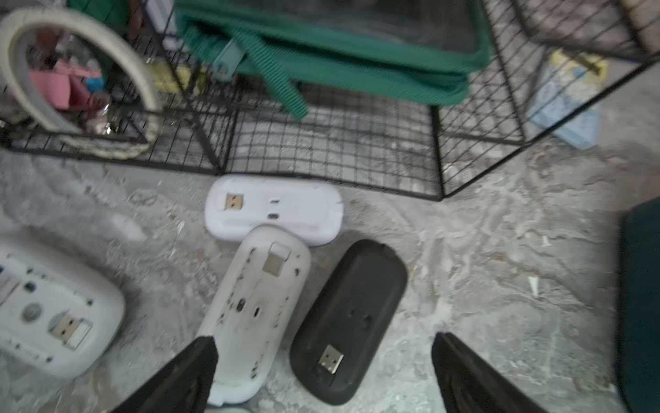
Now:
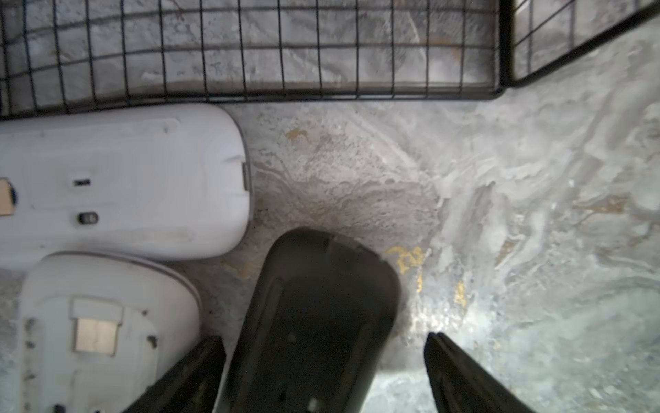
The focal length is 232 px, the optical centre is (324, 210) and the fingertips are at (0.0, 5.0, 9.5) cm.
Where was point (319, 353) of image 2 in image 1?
[371, 290]
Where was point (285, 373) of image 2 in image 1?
[355, 300]
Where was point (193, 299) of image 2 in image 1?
[310, 262]
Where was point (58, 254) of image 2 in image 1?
[264, 225]
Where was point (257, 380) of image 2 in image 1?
[341, 300]
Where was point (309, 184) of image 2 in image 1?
[358, 225]
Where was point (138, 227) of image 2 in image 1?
[296, 222]
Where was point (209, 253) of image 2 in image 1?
[321, 240]
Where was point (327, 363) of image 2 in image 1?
[376, 299]
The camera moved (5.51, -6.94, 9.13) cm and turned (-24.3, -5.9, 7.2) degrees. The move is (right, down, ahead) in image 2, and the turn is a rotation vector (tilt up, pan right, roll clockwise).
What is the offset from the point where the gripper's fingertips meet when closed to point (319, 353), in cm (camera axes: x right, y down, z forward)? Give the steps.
Match in image 1: (371, 290)
Lens distortion: small
With the camera's turn undone = (371, 290) rotated by (24.3, 5.9, -7.2) degrees = (397, 182)
Shift in y = 182 - 353 = -171 px
Pixels from centre = 182 - 210 = -28 px
Depth = (focal length × move down - pixels from centre × move ahead) / shift = (232 × (-6.94) - (-28) × 9.13) / (-171) = (-1610.08 - (-255.64)) / (-171) = -1354.44 / (-171) = 7.9 cm
Right of the camera ≈ -0.2 cm
Down from the camera ≈ 4.6 cm
Offset = (right, down, depth) - fingertips = (-0.2, 4.6, 7.9) - (0.0, 5.0, 9.5) = (-0.2, -0.4, -1.6) cm
Would the fingertips close on that exact spot? maybe
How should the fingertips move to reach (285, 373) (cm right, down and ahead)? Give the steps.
Match in image 1: (355, 300)
Lens distortion: small
With the camera's turn undone = (355, 300) rotated by (24.3, 5.9, -7.2) degrees = (382, 193)
Shift in y = 193 - 373 = -180 px
Pixels from centre = 193 - 210 = -17 px
Depth = (focal length × move down - pixels from centre × move ahead) / shift = (232 × (-6.94) - (-17) × 9.13) / (-180) = (-1610.08 - (-155.21)) / (-180) = -1454.87 / (-180) = 8.1 cm
Right of the camera ≈ -1.4 cm
Down from the camera ≈ 5.3 cm
Offset = (right, down, depth) - fingertips = (-1.4, 5.3, 8.1) - (0.0, 5.0, 9.5) = (-1.4, 0.3, -1.4) cm
Would the fingertips close on that exact spot? yes
